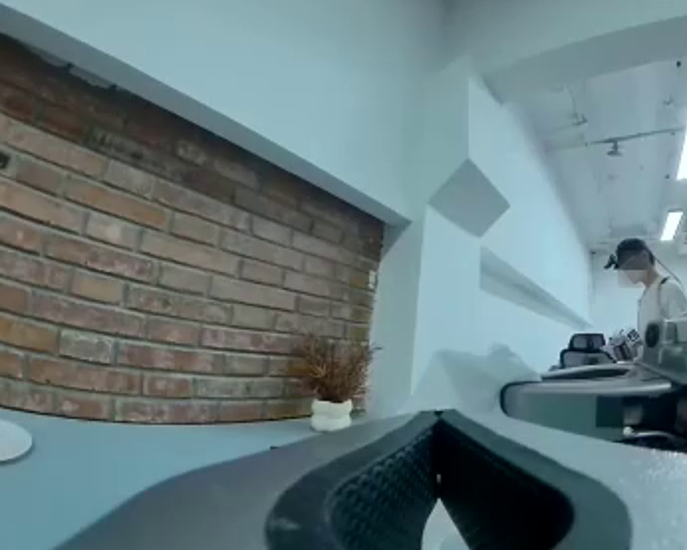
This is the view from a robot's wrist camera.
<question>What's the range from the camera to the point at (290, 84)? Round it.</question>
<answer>Roughly 73 cm.</answer>
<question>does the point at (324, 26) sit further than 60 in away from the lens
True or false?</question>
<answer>False.</answer>
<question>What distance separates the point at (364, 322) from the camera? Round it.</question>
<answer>Roughly 104 cm.</answer>
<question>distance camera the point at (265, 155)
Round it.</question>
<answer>Roughly 77 cm.</answer>
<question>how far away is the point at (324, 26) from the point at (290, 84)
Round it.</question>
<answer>Roughly 28 cm.</answer>
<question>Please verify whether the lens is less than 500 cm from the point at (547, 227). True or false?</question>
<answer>True.</answer>
